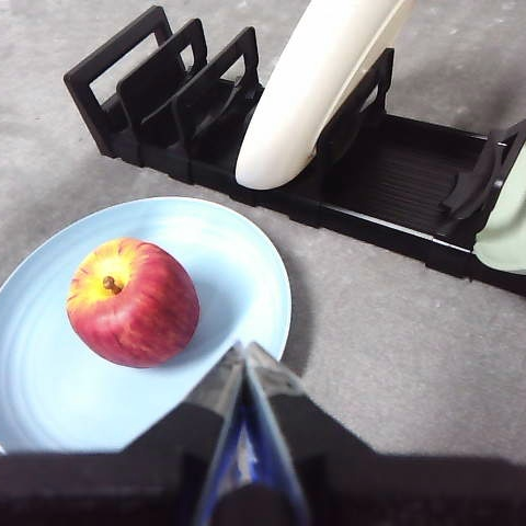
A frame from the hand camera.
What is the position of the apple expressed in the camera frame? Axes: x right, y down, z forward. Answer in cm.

(-5.7, 2.4, 25.3)

